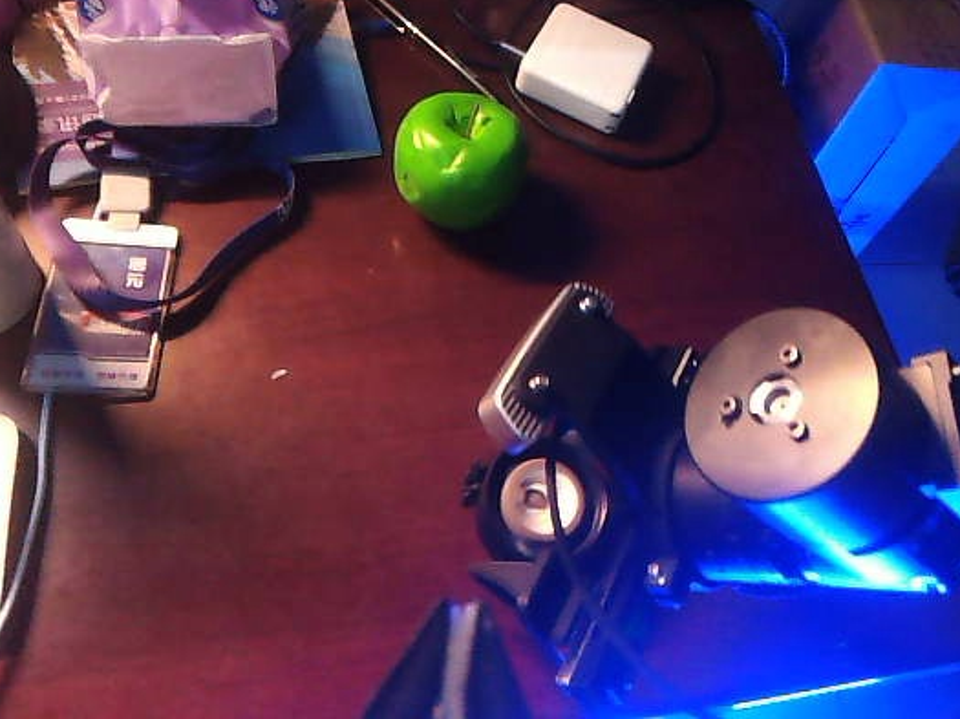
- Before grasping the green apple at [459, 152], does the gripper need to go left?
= yes
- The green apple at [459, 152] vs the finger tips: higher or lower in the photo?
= higher
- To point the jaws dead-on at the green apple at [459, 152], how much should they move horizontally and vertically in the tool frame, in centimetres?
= left 4.1, down 8.3
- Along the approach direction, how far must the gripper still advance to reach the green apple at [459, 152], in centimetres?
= 37.7
